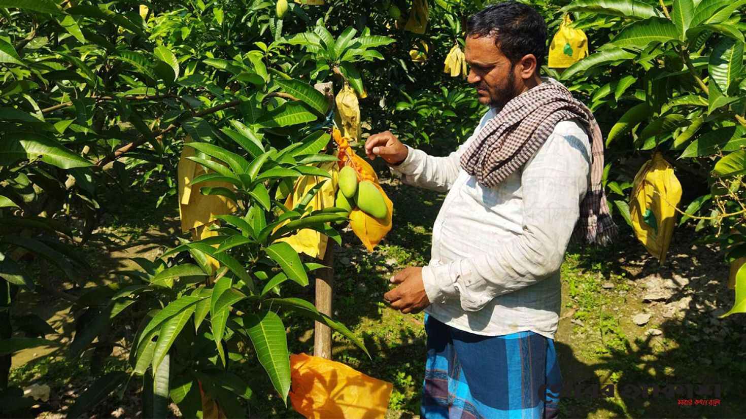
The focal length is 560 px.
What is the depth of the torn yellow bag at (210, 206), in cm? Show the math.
Edges: (184, 145), (214, 271)
True span ~ 36.7 cm
Apparent span = sqrt((214 - 184)**2 + (271 - 145)**2) = 130 px
Distance from the camera = focal length * true span / apparent span = 560 * 36.7 / 130 = 158.1 cm
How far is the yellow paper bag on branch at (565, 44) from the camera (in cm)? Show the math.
Edges: (566, 13), (566, 68)
True span ~ 25.0 cm
Apparent span = 68 - 13 = 55 px
Distance from the camera = focal length * true span / apparent span = 560 * 25.0 / 55 = 254.5 cm
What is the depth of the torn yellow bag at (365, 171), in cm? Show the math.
Edges: (347, 137), (370, 251)
True span ~ 33.7 cm
Apparent span = sqrt((370 - 347)**2 + (251 - 137)**2) = 116 px
Distance from the camera = focal length * true span / apparent span = 560 * 33.7 / 116 = 162.7 cm
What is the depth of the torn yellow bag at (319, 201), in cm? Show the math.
Edges: (329, 162), (313, 257)
True span ~ 26.8 cm
Apparent span = sqrt((329 - 313)**2 + (257 - 162)**2) = 96 px
Distance from the camera = focal length * true span / apparent span = 560 * 26.8 / 96 = 156.3 cm
